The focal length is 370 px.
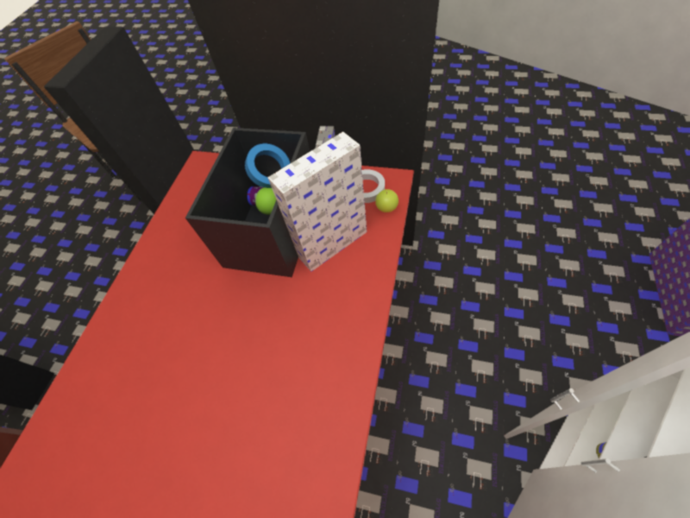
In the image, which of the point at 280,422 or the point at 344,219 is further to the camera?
the point at 344,219

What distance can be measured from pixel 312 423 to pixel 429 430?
0.970 metres

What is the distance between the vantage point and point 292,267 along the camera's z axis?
95.5 cm

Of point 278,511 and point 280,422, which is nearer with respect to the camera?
point 278,511

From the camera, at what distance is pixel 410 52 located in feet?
3.749

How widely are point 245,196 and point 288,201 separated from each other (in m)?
0.378

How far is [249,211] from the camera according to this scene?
1.092 metres

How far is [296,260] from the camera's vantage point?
97.6 cm

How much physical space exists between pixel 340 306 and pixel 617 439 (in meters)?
0.911

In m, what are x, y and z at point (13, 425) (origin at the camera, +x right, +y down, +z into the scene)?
(-1.573, 0.788, 1.739)

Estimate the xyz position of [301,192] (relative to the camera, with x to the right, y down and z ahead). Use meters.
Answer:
(-0.087, -0.134, 0.735)

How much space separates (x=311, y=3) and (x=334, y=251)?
749 mm

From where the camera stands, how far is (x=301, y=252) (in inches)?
35.97

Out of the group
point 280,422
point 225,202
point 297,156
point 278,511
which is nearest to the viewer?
point 278,511

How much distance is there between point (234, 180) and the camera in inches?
38.75

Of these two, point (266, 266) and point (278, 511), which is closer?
point (278, 511)

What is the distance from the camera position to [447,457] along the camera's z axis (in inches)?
58.83

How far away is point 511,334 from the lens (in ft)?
5.680

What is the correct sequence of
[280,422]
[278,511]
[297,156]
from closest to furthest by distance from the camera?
[278,511]
[280,422]
[297,156]

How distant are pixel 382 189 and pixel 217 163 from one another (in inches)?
17.74

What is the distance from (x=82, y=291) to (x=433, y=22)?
7.297 feet

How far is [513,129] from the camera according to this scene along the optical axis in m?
2.443

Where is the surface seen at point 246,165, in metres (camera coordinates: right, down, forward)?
(-0.245, -0.232, 0.908)
